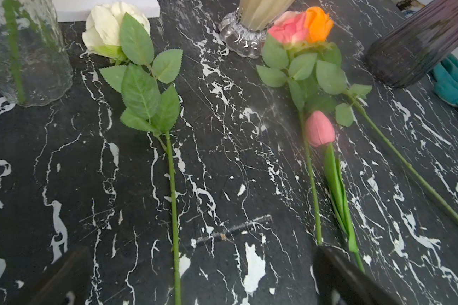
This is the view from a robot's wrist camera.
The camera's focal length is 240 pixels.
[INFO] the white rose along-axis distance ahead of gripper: 0.24 meters
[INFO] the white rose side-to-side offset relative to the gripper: Left by 0.11 meters
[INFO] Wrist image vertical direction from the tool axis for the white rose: Up
